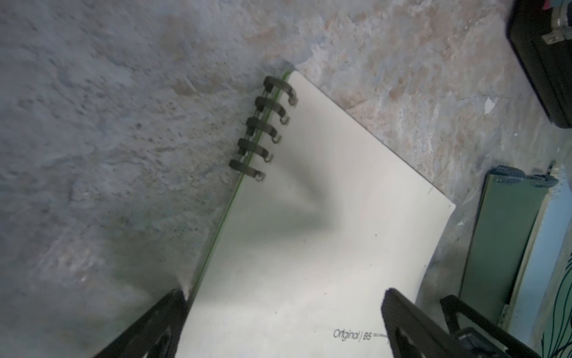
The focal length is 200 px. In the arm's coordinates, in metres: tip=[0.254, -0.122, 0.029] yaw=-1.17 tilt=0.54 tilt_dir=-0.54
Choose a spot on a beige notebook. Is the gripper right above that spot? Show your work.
Beige notebook: at (332, 226)
Spot straight below the gripper: (265, 271)
Gap right in the picture: about 0.047 m
Gap up in the picture: about 0.017 m
Picture right, in the arm's axes = (cos(yaw), sin(yaw)) = (cos(-1.17), sin(-1.17)) = (0.390, -0.921)
Picture up, in the arm's axes = (-sin(yaw), cos(yaw)) = (0.921, 0.390)
Move = gap right * picture right + gap up * picture up = 0.047 * (0.390, -0.921) + 0.017 * (0.921, 0.390) = (0.034, -0.037) m
Target = tip + move = (0.254, -0.122) + (0.034, -0.037) = (0.288, -0.159) m
Length of the move = sqrt(0.034^2 + (-0.037)^2) = 0.050 m
Lined up (within 0.02 m)? 0.050 >= 0.02, so no
